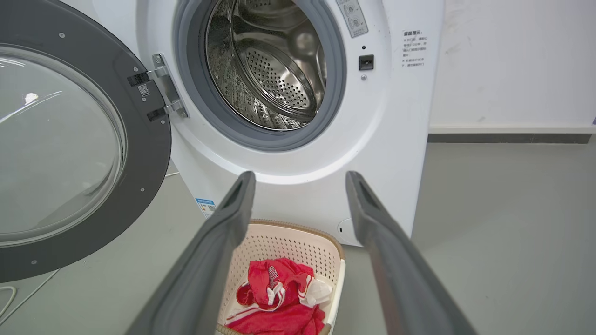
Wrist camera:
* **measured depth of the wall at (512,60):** 744 mm.
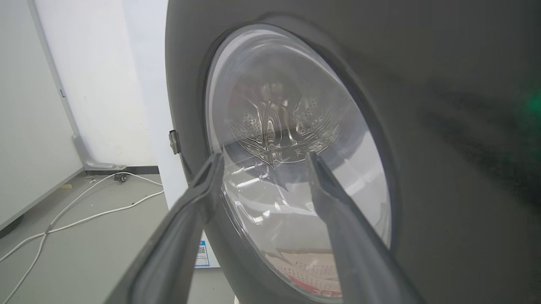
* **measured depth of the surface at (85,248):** 721 mm.
